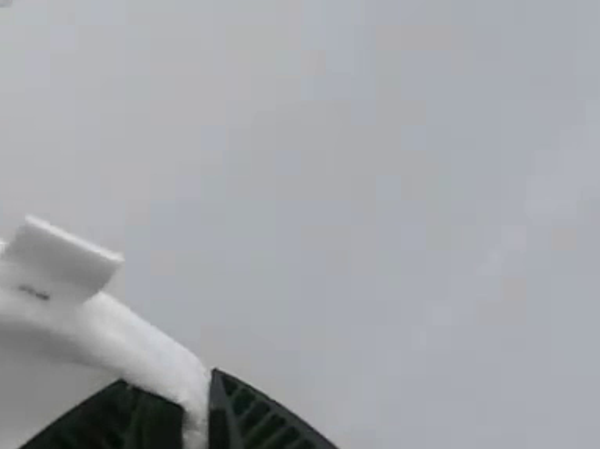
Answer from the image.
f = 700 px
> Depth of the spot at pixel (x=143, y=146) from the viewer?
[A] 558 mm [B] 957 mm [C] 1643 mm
A
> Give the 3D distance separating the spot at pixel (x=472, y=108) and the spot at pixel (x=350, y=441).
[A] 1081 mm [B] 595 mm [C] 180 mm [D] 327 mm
D
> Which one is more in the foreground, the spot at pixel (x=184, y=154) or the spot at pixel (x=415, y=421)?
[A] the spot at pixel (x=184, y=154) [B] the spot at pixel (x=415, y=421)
A
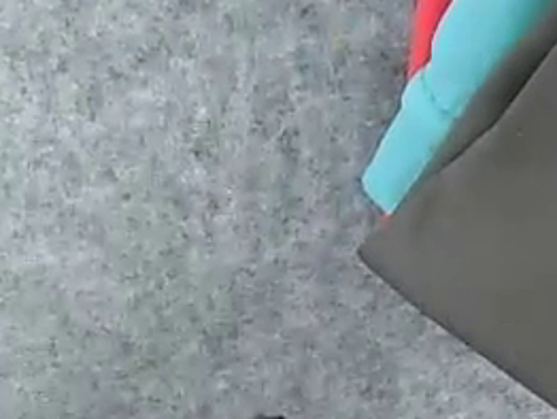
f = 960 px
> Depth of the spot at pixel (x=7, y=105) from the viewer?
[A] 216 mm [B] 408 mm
A
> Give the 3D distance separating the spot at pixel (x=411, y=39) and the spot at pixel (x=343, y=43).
14 mm
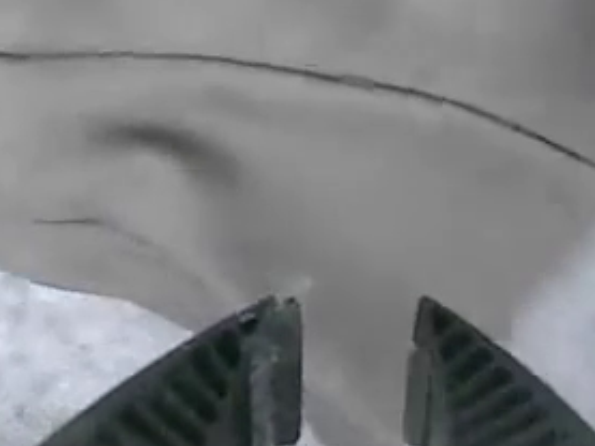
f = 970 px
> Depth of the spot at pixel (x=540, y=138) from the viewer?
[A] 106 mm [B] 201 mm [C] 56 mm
B
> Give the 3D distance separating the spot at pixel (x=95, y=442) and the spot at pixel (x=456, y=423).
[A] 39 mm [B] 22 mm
A
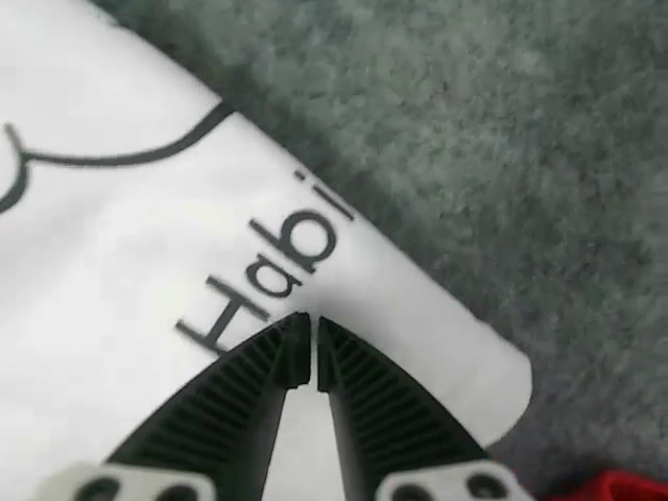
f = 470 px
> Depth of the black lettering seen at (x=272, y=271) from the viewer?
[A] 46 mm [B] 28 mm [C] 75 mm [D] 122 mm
D
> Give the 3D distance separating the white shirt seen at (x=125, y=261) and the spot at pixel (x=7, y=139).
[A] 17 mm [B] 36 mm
B
